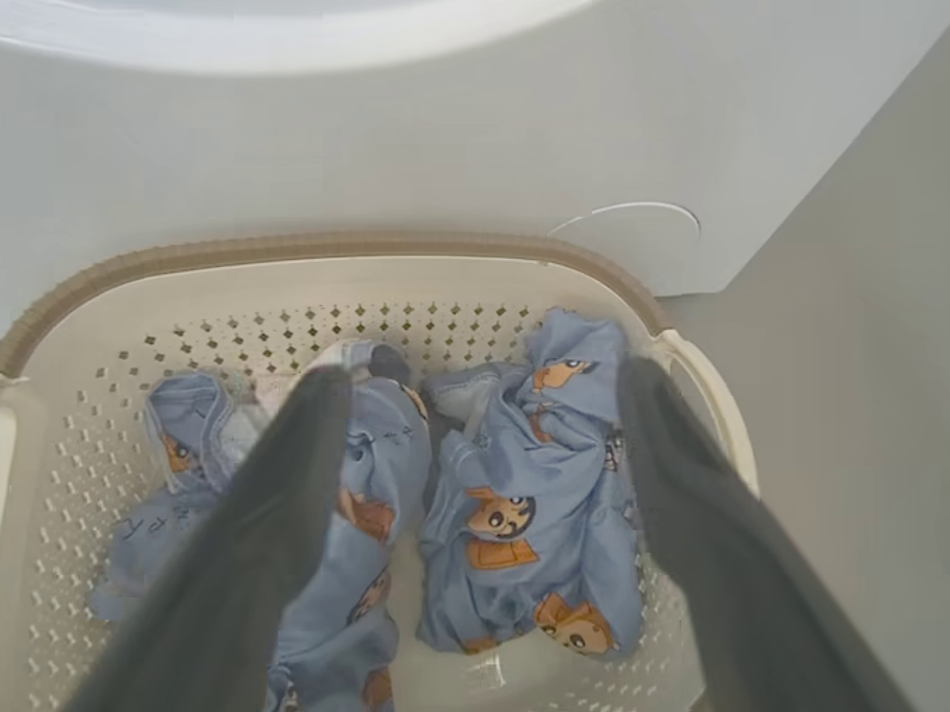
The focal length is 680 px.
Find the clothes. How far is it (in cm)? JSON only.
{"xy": [532, 497], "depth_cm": 29.6}
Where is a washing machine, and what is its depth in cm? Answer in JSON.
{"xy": [307, 118], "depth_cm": 26.5}
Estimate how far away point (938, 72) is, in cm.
69.8
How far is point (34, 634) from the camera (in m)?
0.250
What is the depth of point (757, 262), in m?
0.520
